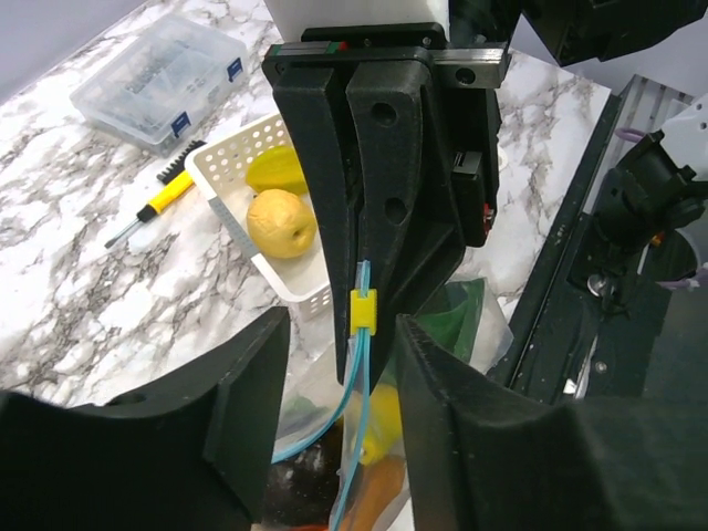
Looking at the image, is the yellow-handled screwdriver at (155, 205) situated on the gripper's left or right?
Answer: left
lateral delta fingertips to the slider at (365, 311)
Answer: 1.0 cm right
Looking down the gripper's axis, how far ahead of the tips is the slider at (365, 311)?
Answer: 0.9 cm
Give me the side offset to the zipper at (356, 376), measured from the fingertips.
Answer: 0.6 cm right
How far forward until the jaws are level with the yellow-handled screwdriver at (155, 205)?
Answer: 29.7 cm
the depth at the zipper at (356, 376)?
Answer: 16.7 cm
